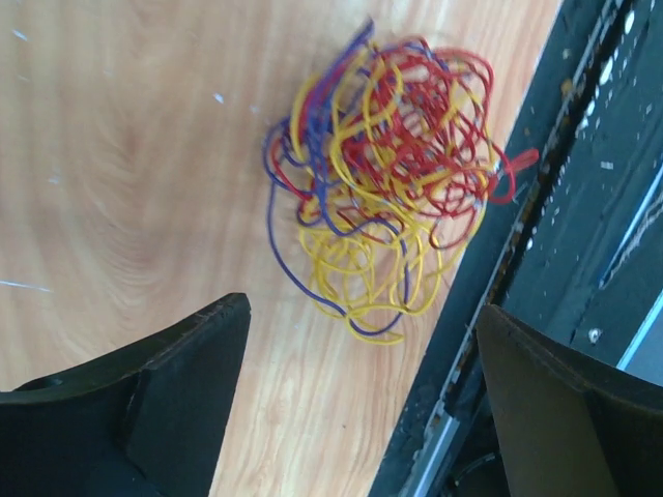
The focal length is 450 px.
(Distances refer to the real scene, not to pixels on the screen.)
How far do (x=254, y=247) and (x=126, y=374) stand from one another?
5.54 inches

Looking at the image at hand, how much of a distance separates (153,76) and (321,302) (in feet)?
0.43

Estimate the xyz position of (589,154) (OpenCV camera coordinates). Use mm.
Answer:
(142, -51, 234)

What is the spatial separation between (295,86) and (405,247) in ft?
0.32

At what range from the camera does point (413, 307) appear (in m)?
0.26

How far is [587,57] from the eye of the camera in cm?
21.9

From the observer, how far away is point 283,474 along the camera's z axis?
0.30m

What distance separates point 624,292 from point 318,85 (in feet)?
0.78

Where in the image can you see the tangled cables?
(378, 180)

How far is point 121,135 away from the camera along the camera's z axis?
0.19 meters

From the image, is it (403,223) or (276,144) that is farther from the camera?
(403,223)

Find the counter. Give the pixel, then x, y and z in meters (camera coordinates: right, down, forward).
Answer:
(104, 207), at (-0.099, -0.018, 0.202)

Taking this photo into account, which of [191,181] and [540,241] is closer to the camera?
[191,181]

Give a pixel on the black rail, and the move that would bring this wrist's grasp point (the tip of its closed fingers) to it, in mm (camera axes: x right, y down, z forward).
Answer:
[580, 207], offset (134, -44, 99)

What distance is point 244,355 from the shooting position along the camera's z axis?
0.25 meters

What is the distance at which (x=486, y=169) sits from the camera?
0.23 m

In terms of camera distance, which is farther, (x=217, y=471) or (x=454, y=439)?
(x=454, y=439)

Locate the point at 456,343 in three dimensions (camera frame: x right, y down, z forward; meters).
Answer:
(0.082, 0.062, 0.289)

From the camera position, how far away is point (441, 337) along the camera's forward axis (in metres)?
0.28

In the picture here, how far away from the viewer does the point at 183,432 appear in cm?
10.1
